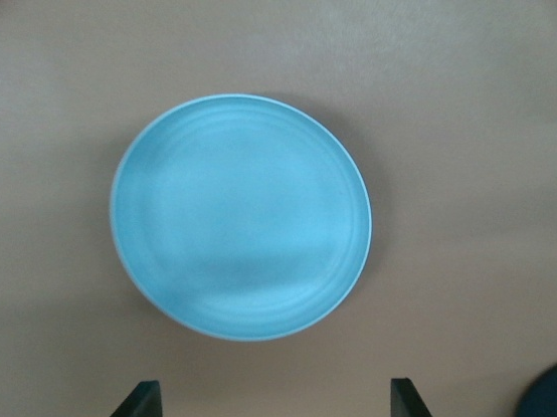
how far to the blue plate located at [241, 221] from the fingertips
That's about 177 mm.
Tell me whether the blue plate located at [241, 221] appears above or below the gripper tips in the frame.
The blue plate located at [241, 221] appears above the gripper tips in the frame.
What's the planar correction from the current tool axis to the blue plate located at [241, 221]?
Move the gripper 38 mm left and 59 mm up.
